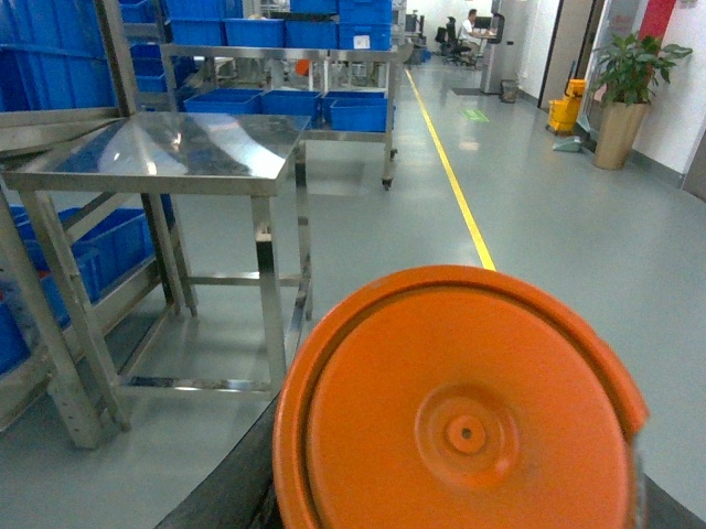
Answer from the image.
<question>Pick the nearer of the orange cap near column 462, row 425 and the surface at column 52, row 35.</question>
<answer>orange cap near column 462, row 425</answer>
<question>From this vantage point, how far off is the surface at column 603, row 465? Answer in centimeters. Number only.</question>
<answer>6.5</answer>
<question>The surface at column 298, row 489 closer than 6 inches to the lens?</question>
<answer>Yep</answer>
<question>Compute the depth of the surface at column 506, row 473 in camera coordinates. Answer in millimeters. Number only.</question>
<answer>67</answer>
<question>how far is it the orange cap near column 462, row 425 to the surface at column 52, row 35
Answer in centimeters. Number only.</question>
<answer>146.2</answer>
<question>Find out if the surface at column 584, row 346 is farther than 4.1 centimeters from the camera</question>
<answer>Yep</answer>
